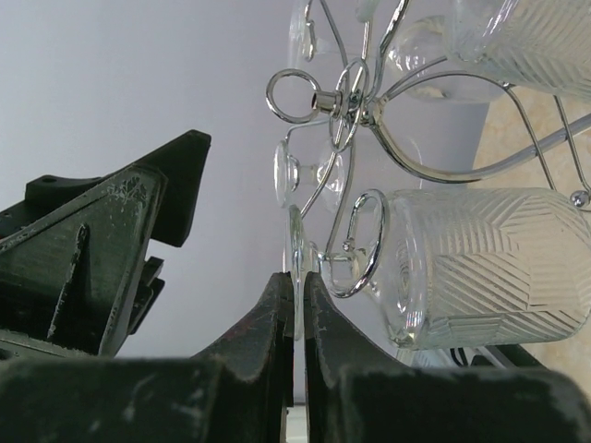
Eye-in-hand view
Q1. Measure the point at (174, 229) to the point at (459, 113), straight line. Measure in inches. Number only.
A1. 22

Q2. Estimate the camera's range to the point at (235, 265). Measure in inches. Number only.
A2. 27

Q3. Which object has the greater depth, the point at (102, 267) or the point at (459, 113)?
A3. point at (459, 113)

Q4. Assess if the point at (138, 232) is at a larger distance from the camera than the point at (174, 229). Write 1 for yes and 0 for no.
A4. 0

Q5. Distance, the point at (138, 232) to the point at (102, 267) (inches)? Number only.
A5. 1

Q6. camera to the point at (211, 211) distance pls
Measure in inches. Number only.
A6. 26

Q7. the depth at the point at (193, 122) (inches)? Number only.
A7. 24

